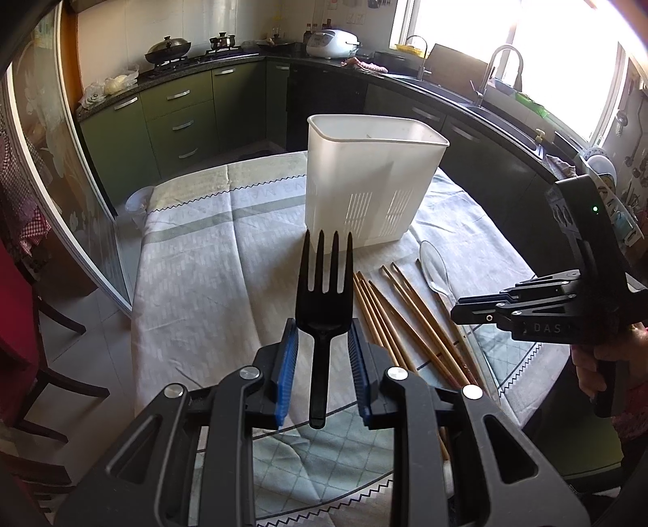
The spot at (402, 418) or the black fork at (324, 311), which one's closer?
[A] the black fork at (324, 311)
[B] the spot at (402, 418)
[B] the spot at (402, 418)
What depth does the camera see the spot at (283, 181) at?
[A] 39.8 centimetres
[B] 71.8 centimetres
[A] 39.8 centimetres
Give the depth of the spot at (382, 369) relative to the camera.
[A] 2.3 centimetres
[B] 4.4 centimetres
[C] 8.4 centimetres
[C] 8.4 centimetres
